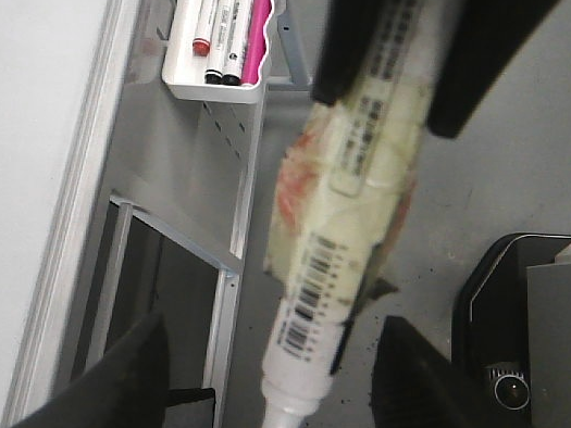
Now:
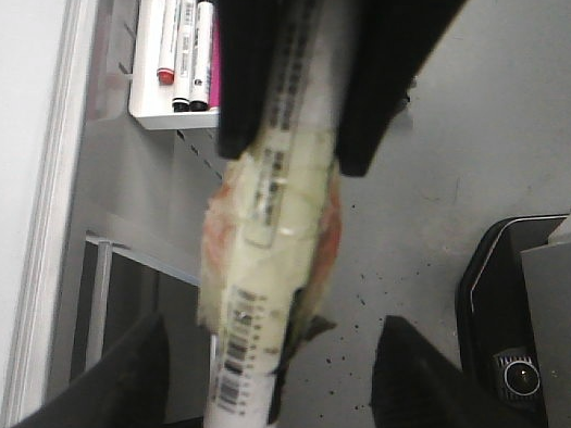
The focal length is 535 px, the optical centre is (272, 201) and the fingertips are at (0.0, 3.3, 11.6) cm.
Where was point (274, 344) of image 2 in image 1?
[348, 295]
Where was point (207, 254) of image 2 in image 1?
[279, 203]
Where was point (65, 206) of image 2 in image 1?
[100, 159]
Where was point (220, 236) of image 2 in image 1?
[298, 184]
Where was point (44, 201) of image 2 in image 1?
[79, 152]
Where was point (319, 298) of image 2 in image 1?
[384, 261]
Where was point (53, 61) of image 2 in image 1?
[100, 16]
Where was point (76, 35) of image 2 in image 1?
out of view
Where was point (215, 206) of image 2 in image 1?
[295, 155]
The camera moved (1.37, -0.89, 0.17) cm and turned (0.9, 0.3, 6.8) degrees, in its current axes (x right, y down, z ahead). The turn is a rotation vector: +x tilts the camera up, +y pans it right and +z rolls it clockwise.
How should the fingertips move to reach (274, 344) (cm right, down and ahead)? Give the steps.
Same point in image 1: (348, 295)
Lens distortion: small
Without the rotation = (348, 295) rotated by (-0.9, -0.3, -6.8) degrees = (356, 294)
Disparity in x = 356 − 274 = 82 px
Pixels from centre = 356 − 272 = 84 px
Depth = (focal length × move right − pixels from centre × move ahead) / disparity = (535 × 1.37 − 84 × 0.17) / 82 = (732.95 − 14.28) / 82 = 718.67 / 82 = 8.8 cm
Right of the camera = (x − centre x) × depth / focal length = (274 − 272) × 8.8 / 535 = 0.0 cm
Down from the camera = (y − centre y) × depth / focal length = (344 − 201) × 8.8 / 535 = 2.4 cm
Offset = (right, down, depth) − fingertips = (0.0, 2.4, 8.8) − (0.0, 3.3, 11.6) = (0.0, -0.9, -2.8) cm
Is that point where the fingertips would close? no
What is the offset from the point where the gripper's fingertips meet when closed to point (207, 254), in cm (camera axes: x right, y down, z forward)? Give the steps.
Same point in image 1: (279, 203)
Lens distortion: small
Without the rotation = (279, 203) rotated by (-0.9, -0.3, -6.8) degrees = (277, 211)
Disparity in x = 277 − 207 = 70 px
Pixels from centre = 277 − 272 = 5 px
Depth = (focal length × move right − pixels from centre × move ahead) / disparity = (535 × 1.37 − 5 × 0.17) / 70 = (732.95 − 0.85) / 70 = 732.1 / 70 = 10.5 cm
Right of the camera = (x − centre x) × depth / focal length = (207 − 272) × 10.5 / 535 = -1.3 cm
Down from the camera = (y − centre y) × depth / focal length = (254 − 201) × 10.5 / 535 = 1.0 cm
Offset = (right, down, depth) − fingertips = (-1.3, 1.0, 10.5) − (0.0, 3.3, 11.6) = (-1.3, -2.3, -1.1) cm
Is that point where the fingertips would close? no
